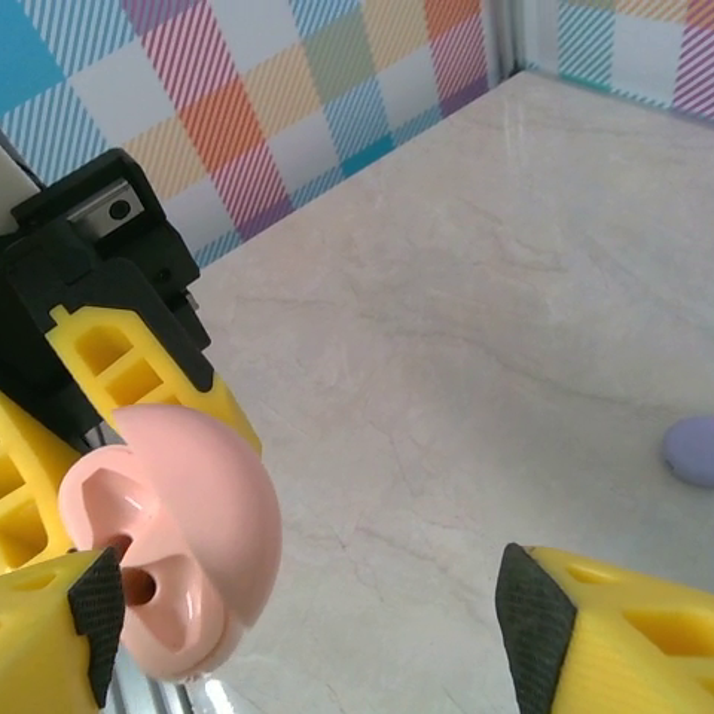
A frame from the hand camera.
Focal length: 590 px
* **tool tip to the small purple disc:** 40.1cm
